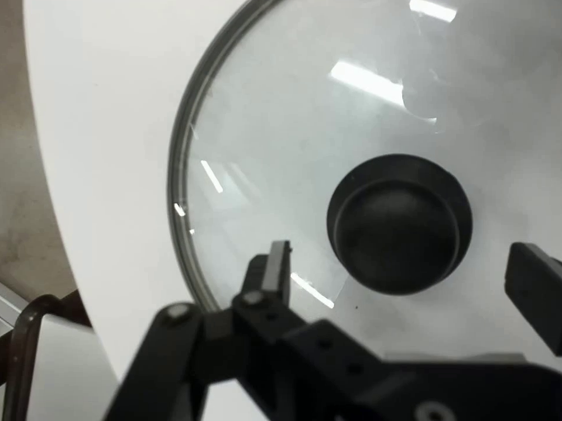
- How far from the camera would you say the point at (115, 238) is?
- 275 mm
- Could you estimate how far the knob at (395, 227) is from the camera?
- 160 mm
- Estimate the distance between the camera and the point at (291, 219).
- 232 mm
